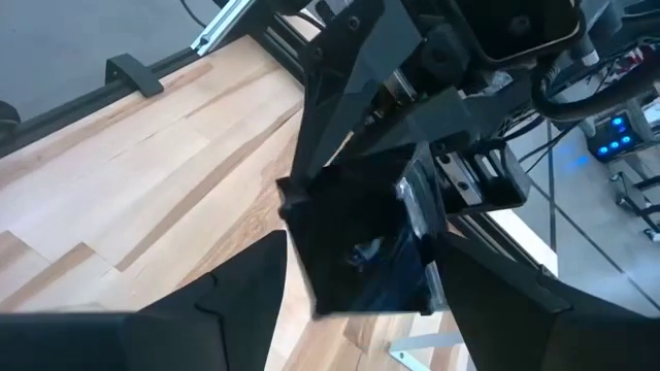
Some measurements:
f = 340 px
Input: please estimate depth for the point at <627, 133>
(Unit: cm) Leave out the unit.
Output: 408.5
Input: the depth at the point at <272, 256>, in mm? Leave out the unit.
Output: 87
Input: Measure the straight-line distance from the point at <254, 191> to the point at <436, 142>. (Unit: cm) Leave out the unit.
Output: 29.5
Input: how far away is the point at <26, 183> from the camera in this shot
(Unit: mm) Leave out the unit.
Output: 290
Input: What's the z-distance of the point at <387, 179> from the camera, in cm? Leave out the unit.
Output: 10.2
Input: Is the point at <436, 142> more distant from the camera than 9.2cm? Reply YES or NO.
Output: YES
